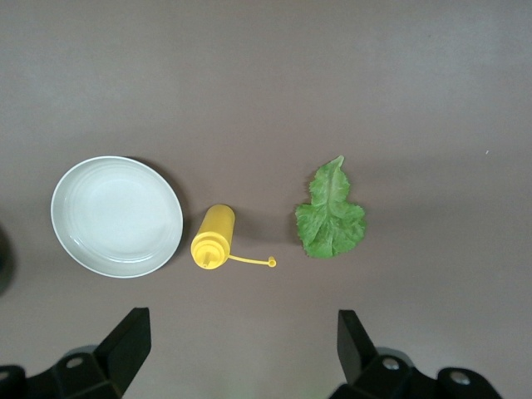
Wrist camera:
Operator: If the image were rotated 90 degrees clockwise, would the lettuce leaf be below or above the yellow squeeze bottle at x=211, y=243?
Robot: Below
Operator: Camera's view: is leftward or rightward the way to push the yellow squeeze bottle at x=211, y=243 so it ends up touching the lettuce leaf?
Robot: Rightward
